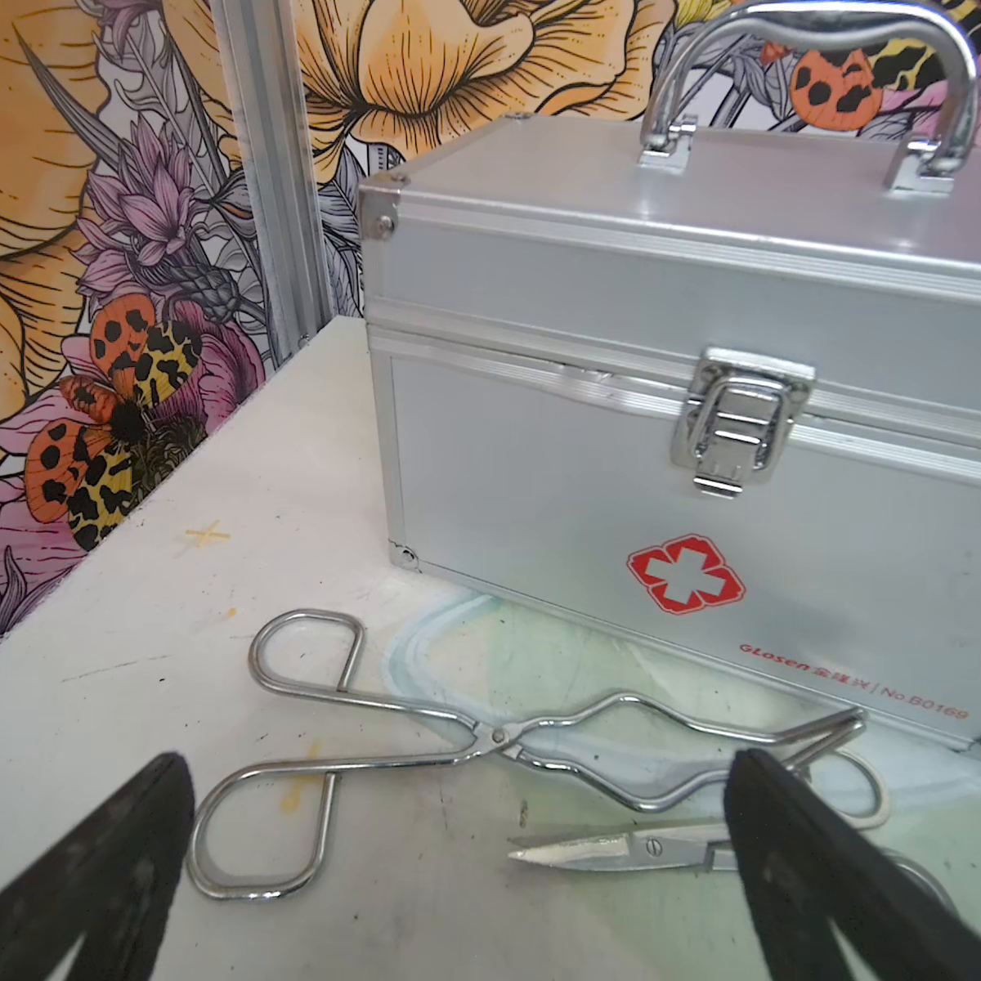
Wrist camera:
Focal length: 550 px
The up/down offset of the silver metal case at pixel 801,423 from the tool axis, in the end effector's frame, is 3 centimeters up.
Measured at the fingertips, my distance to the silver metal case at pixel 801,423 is 13 centimeters.
